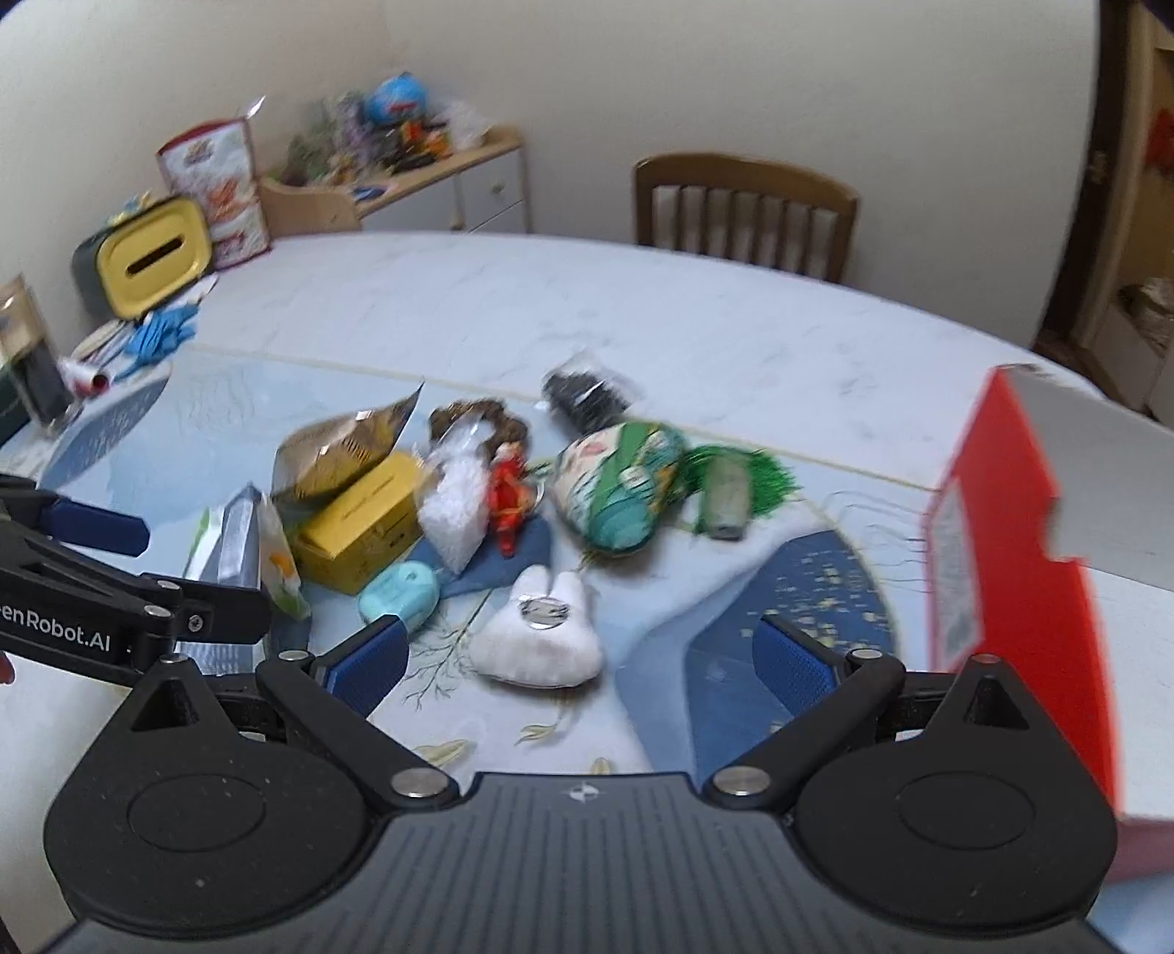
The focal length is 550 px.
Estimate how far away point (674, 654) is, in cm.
22.7
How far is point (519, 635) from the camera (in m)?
0.21
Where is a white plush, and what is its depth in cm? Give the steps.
Pixel: (539, 638)
Endpoints: (489, 618), (598, 638)
Span in pixels = sqrt((598 - 489)^2 + (638 - 618)^2) = 111 px
Actual span: about 4.4 cm
Distance from the camera = focal length * actual span / span in pixels = 550 * 4.4 / 111 = 21.8 cm
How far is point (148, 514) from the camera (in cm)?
29.5
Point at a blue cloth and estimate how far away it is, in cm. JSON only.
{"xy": [158, 334], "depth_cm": 45.3}
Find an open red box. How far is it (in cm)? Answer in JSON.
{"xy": [1019, 558], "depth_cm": 15.6}
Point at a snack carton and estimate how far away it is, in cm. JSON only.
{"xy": [213, 188], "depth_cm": 56.8}
